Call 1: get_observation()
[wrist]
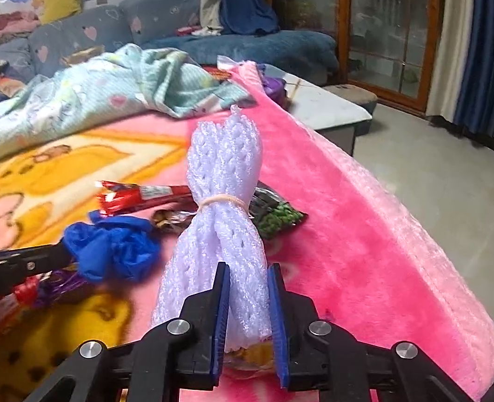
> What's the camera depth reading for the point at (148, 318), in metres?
~0.18 metres
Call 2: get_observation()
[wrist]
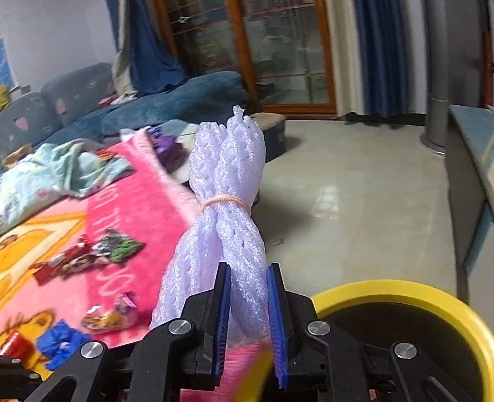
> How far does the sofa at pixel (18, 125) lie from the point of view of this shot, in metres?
~1.94 metres
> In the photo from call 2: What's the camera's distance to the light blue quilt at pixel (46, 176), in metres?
~0.57 metres
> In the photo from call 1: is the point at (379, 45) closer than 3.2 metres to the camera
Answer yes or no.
Yes
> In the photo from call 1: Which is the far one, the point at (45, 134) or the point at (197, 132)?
The point at (45, 134)
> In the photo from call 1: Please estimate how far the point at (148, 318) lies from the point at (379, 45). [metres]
~2.51 metres
